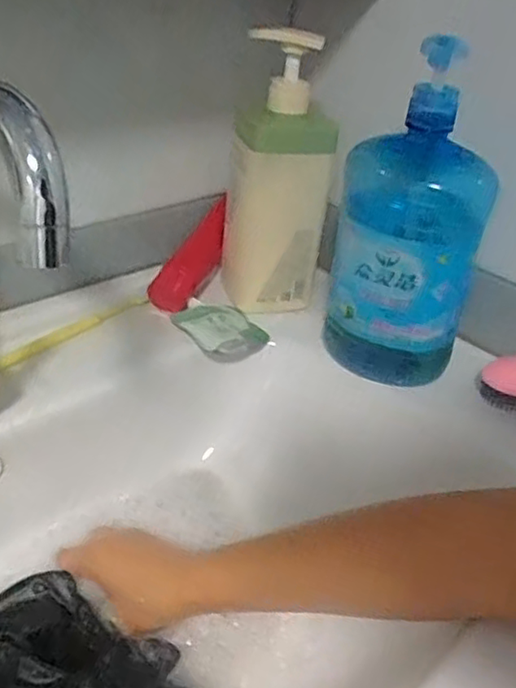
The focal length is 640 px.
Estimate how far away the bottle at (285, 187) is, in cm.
58.4
